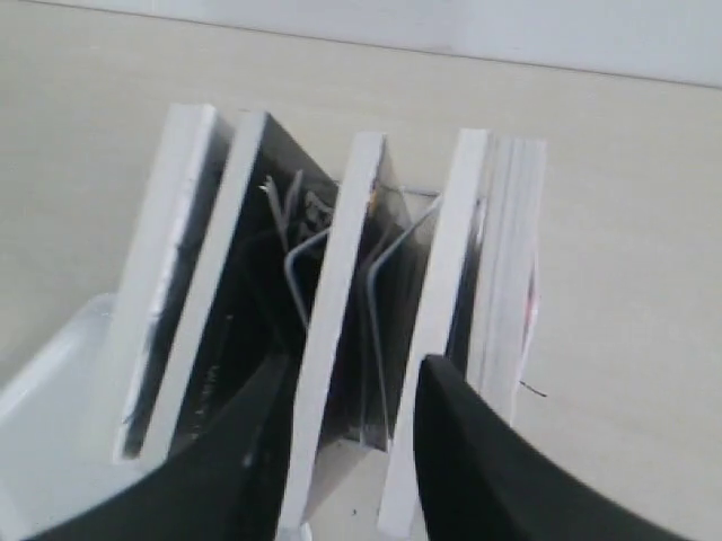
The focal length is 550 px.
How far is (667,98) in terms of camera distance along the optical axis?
398 mm

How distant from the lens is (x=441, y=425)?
0.093 meters

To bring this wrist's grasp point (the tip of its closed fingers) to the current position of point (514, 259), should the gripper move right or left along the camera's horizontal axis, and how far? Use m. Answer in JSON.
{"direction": "right", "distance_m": 0.053}

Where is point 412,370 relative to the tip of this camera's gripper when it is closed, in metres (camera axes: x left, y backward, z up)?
(-0.018, -0.068, -0.010)

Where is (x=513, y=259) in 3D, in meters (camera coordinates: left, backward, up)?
(-0.052, -0.189, -0.004)

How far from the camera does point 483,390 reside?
182mm

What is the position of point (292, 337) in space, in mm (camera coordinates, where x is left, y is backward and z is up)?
(34, -287, -47)

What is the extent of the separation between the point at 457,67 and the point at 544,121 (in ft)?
0.265

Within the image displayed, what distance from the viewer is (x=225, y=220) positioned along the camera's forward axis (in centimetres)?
21.7

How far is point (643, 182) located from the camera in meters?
0.389

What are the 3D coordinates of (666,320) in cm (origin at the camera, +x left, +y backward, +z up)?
(-20.1, -36.8, -4.8)

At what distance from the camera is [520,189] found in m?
0.193

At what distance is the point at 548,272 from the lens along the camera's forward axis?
0.391 metres

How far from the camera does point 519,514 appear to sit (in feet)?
0.212

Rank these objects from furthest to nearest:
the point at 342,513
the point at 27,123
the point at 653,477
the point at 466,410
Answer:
1. the point at 27,123
2. the point at 342,513
3. the point at 653,477
4. the point at 466,410

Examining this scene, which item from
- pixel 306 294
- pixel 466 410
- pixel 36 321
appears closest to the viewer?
pixel 466 410

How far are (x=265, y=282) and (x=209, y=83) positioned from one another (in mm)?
299

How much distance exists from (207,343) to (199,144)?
81 millimetres

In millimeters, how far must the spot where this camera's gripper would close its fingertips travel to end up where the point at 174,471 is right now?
53

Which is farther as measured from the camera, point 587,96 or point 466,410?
point 587,96

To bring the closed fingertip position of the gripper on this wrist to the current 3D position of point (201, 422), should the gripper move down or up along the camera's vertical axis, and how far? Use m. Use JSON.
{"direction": "down", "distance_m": 0.037}

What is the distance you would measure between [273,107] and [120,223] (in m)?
0.164

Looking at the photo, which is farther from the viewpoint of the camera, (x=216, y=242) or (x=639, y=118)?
(x=639, y=118)

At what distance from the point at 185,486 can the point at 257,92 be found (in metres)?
0.442

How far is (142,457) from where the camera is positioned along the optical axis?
206 mm

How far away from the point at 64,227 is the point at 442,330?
413mm

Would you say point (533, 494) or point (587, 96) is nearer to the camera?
point (533, 494)
